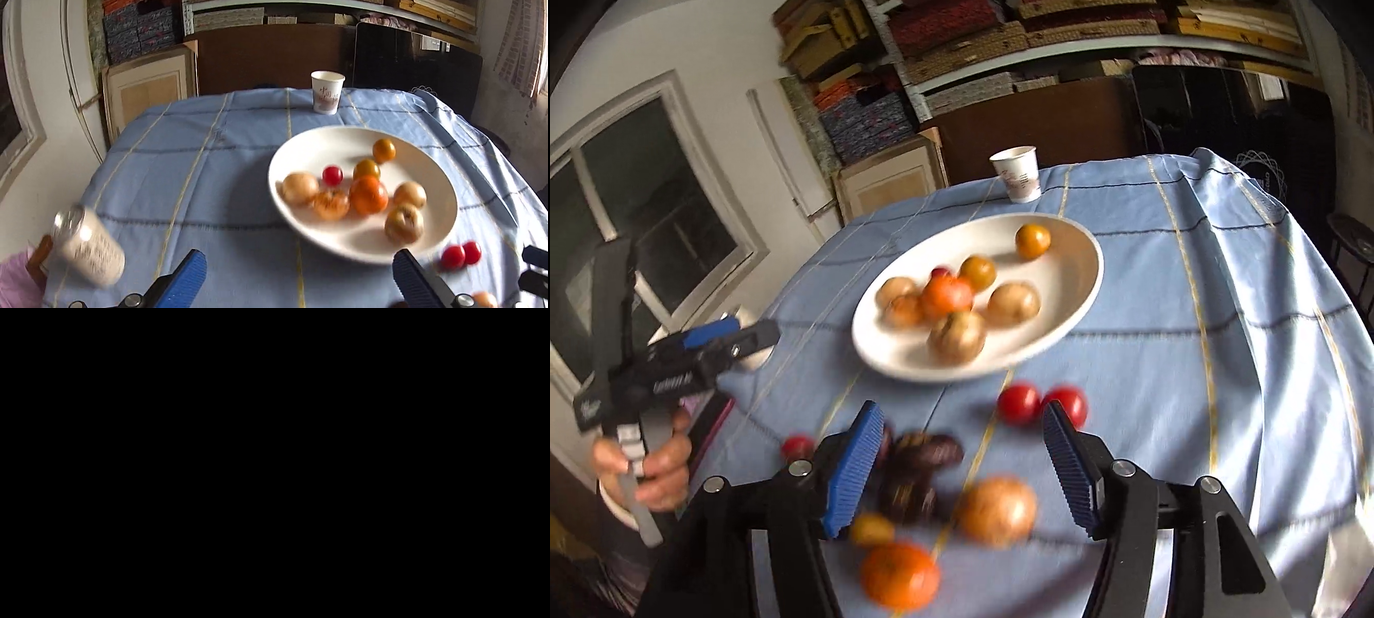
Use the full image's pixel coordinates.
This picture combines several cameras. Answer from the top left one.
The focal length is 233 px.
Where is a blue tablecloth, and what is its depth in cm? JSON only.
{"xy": [227, 203], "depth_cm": 28.9}
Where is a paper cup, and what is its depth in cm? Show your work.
Pixel: (328, 92)
Edge pixels: (311, 92), (341, 92)
Apparent size = 341 - 311 = 30 px
Physical size ≈ 6.3 cm
Distance from the camera = focal length * physical size / apparent size = 233 * 6.3 / 30 = 48.9 cm
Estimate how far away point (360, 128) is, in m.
0.38
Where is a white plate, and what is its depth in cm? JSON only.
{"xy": [435, 170], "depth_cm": 31.1}
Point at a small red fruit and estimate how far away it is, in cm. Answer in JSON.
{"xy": [333, 175], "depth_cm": 29.5}
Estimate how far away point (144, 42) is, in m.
0.95
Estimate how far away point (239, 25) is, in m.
1.00
